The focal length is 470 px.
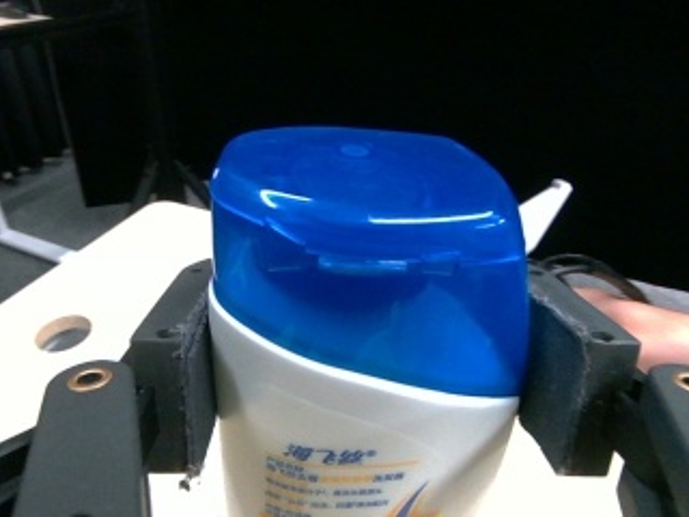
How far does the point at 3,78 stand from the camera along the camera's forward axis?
176.4cm

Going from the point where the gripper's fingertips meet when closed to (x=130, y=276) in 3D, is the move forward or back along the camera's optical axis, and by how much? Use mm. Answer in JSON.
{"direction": "forward", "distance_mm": 369}

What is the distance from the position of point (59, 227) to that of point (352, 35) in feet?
4.33

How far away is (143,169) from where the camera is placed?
1550 millimetres

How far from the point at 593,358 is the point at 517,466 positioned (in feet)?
1.08

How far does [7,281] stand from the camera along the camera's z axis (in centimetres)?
136.1

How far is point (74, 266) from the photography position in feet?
1.59

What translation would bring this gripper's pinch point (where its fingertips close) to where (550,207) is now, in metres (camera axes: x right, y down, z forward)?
(0.144, -0.043, 0.233)

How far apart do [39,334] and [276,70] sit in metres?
0.78

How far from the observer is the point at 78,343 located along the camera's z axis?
0.41 metres

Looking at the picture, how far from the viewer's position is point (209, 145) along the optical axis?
1.29 meters

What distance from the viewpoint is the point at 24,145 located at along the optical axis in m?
1.92

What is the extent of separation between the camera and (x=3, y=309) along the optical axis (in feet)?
1.40

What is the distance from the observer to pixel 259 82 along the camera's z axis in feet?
3.48

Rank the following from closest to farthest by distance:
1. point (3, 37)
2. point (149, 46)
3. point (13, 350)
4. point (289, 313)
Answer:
1. point (289, 313)
2. point (13, 350)
3. point (3, 37)
4. point (149, 46)

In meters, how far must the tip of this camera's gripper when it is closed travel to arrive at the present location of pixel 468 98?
0.77

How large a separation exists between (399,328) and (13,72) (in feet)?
7.54

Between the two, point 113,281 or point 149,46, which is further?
point 149,46

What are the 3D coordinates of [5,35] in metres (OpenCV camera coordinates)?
(-0.725, -0.477, 0.944)

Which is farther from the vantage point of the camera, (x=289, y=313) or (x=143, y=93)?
(x=143, y=93)

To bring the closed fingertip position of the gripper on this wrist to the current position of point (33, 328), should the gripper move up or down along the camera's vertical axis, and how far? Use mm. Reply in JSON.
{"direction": "down", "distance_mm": 58}

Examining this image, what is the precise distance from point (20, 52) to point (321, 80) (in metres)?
1.60

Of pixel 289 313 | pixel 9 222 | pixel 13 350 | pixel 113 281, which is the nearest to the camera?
pixel 289 313

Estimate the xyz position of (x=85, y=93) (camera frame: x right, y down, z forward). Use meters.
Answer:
(-0.777, -0.494, 1.342)

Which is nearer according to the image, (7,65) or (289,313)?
(289,313)

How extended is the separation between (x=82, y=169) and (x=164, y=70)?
1.481 feet

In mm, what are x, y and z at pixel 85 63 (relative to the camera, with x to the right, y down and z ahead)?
(-757, -569, 1305)
